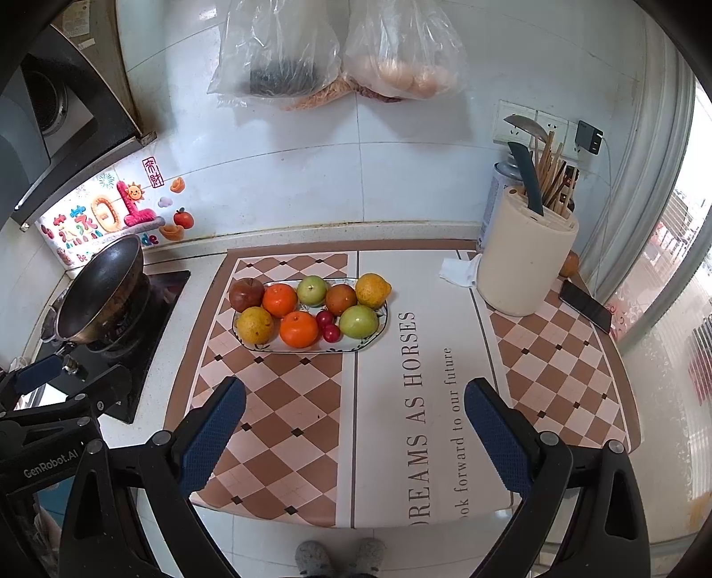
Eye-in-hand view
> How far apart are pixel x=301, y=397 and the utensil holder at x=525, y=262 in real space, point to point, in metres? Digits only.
0.413
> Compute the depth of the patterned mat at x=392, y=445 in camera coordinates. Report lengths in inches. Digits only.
13.6
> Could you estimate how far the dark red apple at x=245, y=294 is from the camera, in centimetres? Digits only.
44.5
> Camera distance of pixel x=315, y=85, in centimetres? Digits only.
30.9
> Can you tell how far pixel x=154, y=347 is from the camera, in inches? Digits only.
18.2
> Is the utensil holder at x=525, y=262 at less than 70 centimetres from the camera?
Yes.
